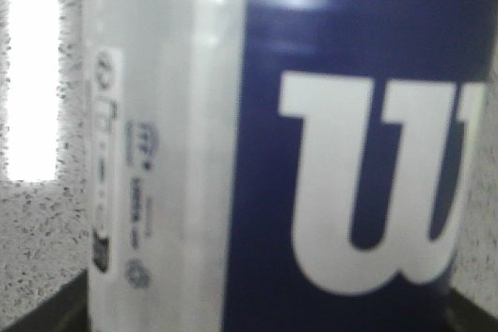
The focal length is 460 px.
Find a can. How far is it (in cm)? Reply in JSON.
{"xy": [287, 88], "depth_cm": 5.3}
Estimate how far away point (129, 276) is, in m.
0.062
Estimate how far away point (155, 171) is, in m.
0.057
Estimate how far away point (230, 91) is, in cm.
5.3
